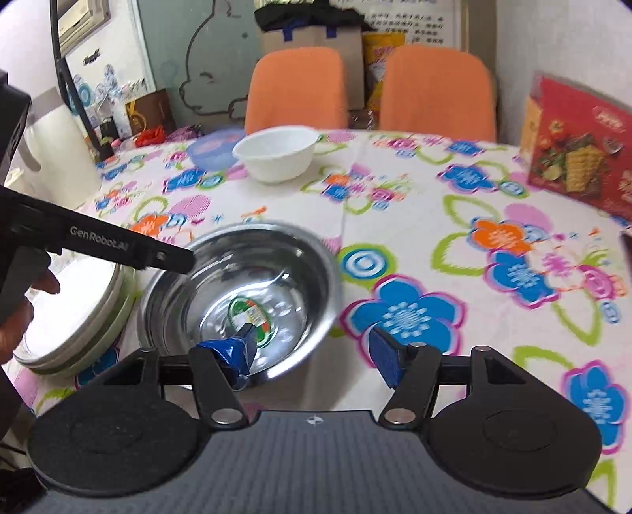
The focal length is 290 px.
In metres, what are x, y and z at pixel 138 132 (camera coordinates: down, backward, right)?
(-0.782, -1.460, -1.106)

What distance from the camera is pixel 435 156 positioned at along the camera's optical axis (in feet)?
1.317

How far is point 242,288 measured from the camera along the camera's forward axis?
0.206 meters

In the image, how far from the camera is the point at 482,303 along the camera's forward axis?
0.682 feet

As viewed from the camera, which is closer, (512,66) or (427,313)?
(427,313)

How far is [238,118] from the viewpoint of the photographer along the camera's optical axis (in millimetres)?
1508

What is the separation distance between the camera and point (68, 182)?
0.399 m

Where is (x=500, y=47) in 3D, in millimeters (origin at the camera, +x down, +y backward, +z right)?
(-879, -807, 766)

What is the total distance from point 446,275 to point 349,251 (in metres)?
0.090

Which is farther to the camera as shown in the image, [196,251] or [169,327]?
[196,251]

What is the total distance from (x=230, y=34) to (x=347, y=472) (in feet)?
5.562

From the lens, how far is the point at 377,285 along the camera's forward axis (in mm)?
236

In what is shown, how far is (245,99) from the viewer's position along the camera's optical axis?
1419 millimetres

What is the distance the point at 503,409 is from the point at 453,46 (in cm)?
143.1

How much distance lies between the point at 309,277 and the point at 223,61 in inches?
63.55

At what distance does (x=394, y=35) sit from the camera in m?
0.963
